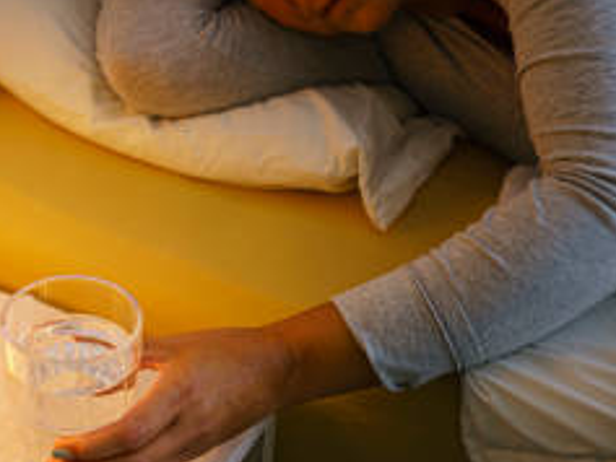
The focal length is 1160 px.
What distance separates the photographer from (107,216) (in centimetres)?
114

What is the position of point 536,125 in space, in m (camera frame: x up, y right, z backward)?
(0.09, 0.20, -1.02)

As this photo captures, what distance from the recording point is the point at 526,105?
1.03m

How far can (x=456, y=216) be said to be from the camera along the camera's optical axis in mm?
1194

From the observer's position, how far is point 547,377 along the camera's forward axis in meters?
1.02

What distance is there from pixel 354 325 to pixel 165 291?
0.23 m

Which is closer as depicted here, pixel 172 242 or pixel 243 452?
pixel 243 452

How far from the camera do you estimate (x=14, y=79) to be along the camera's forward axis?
1.17m

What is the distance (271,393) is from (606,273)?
1.00ft

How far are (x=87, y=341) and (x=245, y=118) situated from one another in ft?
1.13

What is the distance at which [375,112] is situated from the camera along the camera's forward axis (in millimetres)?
1227

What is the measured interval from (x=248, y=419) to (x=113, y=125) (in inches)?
15.1

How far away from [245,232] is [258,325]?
0.13 m

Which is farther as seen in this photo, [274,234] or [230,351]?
[274,234]

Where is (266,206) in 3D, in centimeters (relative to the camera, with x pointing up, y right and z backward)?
(3, -4, -118)

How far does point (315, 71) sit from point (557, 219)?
0.38 metres

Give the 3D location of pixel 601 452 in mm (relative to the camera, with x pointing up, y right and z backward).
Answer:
(-189, 251, -1015)

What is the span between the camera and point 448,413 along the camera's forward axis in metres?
1.07

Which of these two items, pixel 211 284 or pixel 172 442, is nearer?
pixel 172 442

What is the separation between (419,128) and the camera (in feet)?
4.16

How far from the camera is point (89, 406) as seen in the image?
909mm
